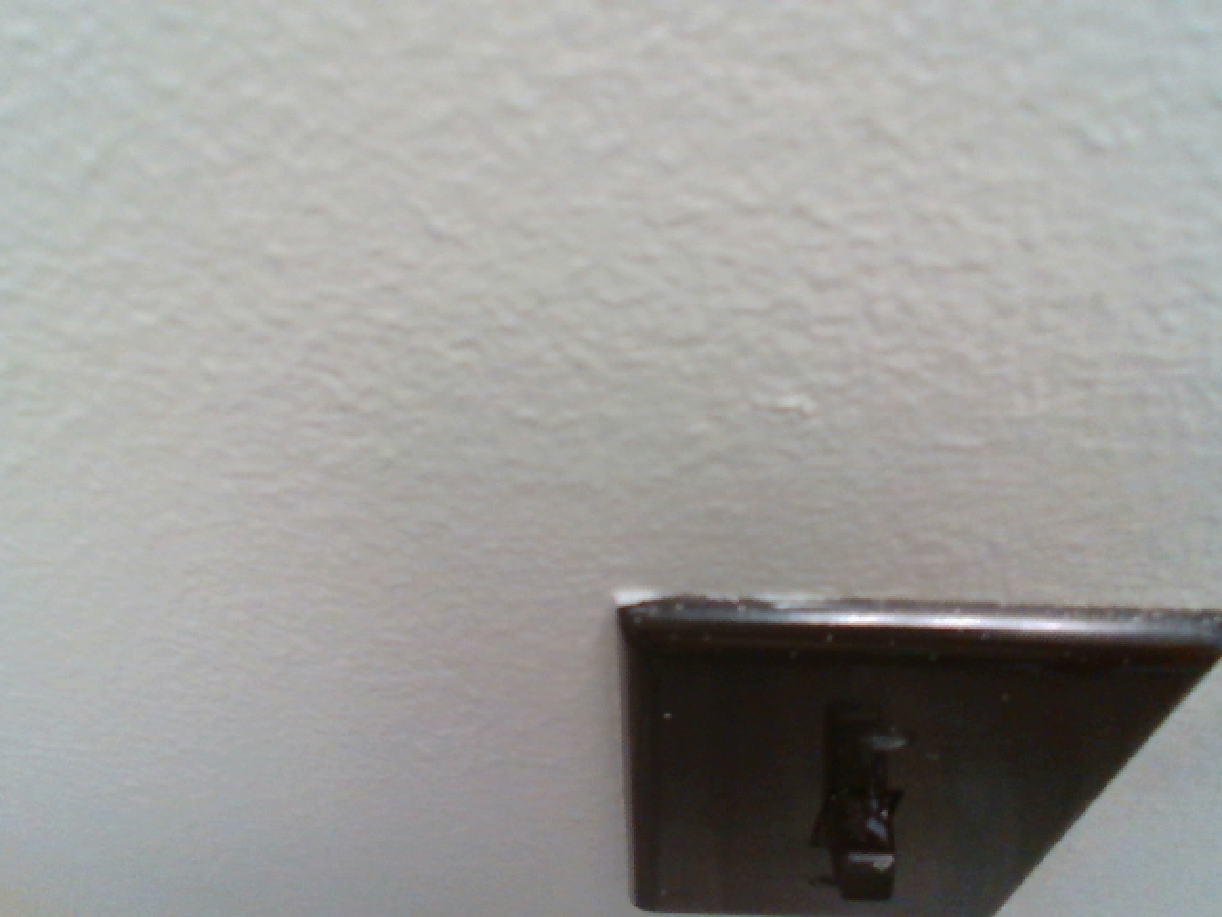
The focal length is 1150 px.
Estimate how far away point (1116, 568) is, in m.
0.124
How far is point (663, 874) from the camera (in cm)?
20.4
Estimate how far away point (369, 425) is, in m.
0.110
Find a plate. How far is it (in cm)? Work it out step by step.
Position in the image: (766, 763)
Opposite edges: (627, 751), (1122, 767)
Size in the image = sqrt((1122 - 627)^2 + (767 - 751)^2) = 495 px
Actual size ≈ 6.7 cm
Depth = focal length * actual size / size in the image = 1150 * 6.7 / 495 = 15.6 cm
